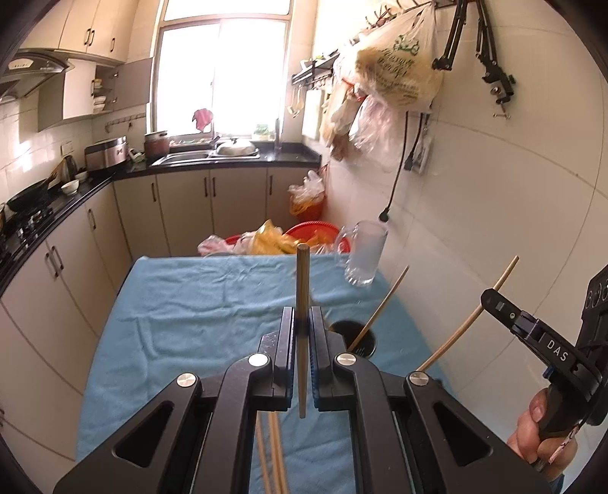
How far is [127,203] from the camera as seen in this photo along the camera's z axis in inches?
49.32

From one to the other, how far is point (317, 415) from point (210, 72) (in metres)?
2.211

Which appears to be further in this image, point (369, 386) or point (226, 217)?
point (226, 217)

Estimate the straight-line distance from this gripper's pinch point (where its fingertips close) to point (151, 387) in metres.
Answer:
0.362

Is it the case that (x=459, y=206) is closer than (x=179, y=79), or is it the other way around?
(x=459, y=206)

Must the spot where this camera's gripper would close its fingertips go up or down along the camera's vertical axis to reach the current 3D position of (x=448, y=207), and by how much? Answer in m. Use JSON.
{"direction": "up", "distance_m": 0.152}

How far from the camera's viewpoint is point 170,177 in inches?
49.57

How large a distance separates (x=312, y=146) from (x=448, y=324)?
1.474 m

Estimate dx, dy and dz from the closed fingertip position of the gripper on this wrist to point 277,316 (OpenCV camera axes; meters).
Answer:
(-0.050, 0.098, 0.348)

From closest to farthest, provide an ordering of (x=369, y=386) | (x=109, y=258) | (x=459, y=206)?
(x=369, y=386), (x=459, y=206), (x=109, y=258)

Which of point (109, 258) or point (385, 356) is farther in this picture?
point (109, 258)

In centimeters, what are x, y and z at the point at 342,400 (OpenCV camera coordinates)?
(1.4, 4.9, 6.6)

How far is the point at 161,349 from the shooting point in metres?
0.359

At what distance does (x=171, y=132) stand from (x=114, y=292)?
4.537 feet

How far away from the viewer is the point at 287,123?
1682 mm

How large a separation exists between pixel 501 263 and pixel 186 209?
160.9cm

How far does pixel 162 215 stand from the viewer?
137.8 centimetres

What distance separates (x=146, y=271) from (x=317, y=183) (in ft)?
3.267

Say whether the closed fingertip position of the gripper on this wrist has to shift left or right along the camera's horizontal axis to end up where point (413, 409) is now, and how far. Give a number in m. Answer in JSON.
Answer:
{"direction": "right", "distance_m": 0.034}

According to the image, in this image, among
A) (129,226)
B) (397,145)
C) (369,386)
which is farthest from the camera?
(129,226)

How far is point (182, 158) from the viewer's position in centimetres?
139.1

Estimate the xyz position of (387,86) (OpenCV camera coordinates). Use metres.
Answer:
(0.210, -0.411, 0.441)

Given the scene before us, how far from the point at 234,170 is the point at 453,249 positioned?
4.173ft

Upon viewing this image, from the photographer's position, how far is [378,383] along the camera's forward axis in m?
0.064

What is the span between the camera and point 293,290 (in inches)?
21.63

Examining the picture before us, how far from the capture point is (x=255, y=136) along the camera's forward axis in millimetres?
1755

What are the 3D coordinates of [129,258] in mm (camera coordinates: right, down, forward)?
(-1334, 44, 1443)
